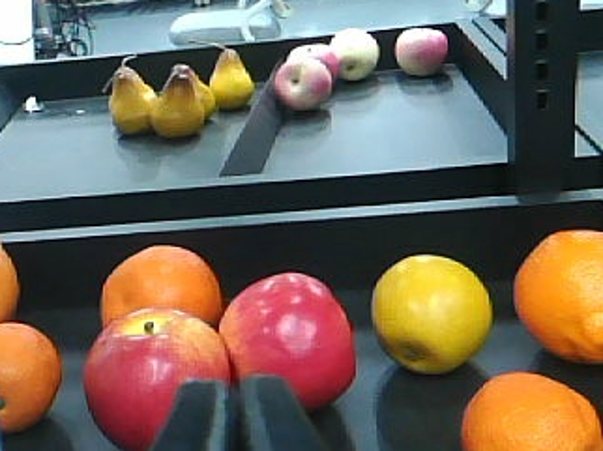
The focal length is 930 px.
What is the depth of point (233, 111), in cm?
142.2
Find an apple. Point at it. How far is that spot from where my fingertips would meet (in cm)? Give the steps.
Where the fingertips would meet: at (237, 449), depth ≈ 12.0 cm
Apple: at (152, 349), depth ≈ 58.9 cm
Forward = object depth − fingertip depth = 58.9 − 12.0 = 46.9 cm
Right of the fingertips ≈ -5.4 cm
Down from the fingertips ≈ 5.3 cm
Distance = √(forward² + right² + down²) = √(46.9² + (-5.4)² + 5.3²) = 47.5 cm
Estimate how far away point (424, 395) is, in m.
0.65
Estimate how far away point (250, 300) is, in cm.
62.7
